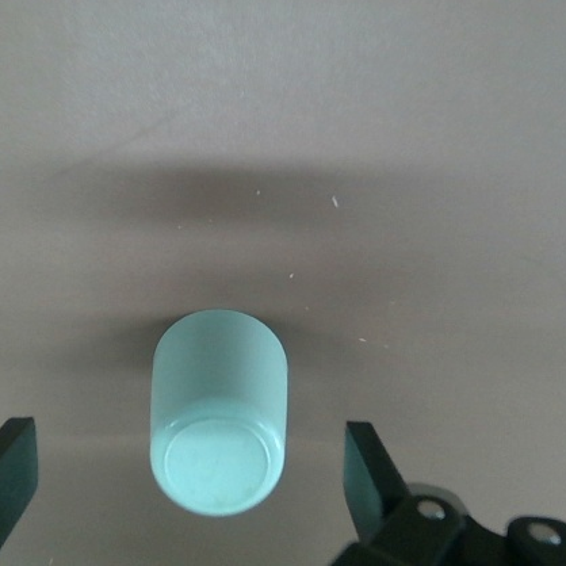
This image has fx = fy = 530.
[INFO] left/right shift for the cup: right 6 mm
[INFO] the cup forward offset from the jaw tips along the gripper's pointing direction: 49 mm
